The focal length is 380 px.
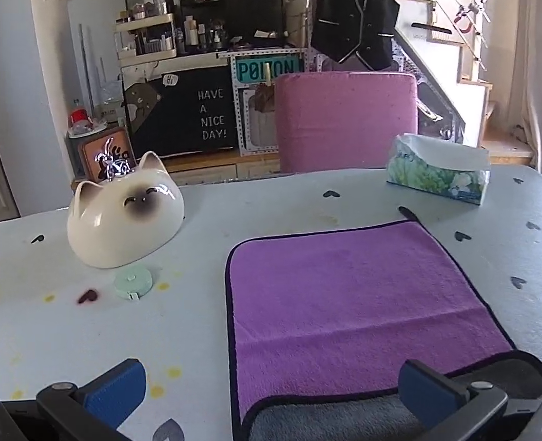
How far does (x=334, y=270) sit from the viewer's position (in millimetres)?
455

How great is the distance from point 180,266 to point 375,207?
313 mm

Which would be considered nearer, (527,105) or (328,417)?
(328,417)

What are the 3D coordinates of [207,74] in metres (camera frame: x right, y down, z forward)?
(-0.336, -0.790, 1.942)

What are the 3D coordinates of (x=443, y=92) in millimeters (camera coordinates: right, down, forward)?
(1039, -808, 2084)

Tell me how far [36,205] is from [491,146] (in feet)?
10.108

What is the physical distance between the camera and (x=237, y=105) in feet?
6.571

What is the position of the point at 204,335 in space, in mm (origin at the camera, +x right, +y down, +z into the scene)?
(-69, 117, 379)

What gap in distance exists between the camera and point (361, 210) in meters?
0.583

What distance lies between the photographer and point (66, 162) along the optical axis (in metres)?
2.018

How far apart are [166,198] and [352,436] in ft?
1.281

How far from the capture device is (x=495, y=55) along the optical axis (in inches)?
94.65

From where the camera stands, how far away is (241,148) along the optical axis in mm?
2149

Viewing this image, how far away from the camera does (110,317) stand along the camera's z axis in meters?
0.406

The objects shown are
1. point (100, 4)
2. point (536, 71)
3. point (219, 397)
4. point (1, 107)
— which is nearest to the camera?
point (219, 397)

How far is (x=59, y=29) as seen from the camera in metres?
1.857

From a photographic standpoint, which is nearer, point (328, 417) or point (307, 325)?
point (328, 417)

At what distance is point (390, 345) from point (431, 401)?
0.852 feet

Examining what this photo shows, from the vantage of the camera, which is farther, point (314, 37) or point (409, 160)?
point (314, 37)

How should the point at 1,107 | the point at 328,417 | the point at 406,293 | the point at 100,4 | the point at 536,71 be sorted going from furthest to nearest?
the point at 536,71
the point at 100,4
the point at 1,107
the point at 406,293
the point at 328,417

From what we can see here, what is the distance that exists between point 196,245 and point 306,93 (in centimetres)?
142.4

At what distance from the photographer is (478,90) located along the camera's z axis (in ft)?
6.894

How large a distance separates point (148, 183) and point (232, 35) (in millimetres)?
1986
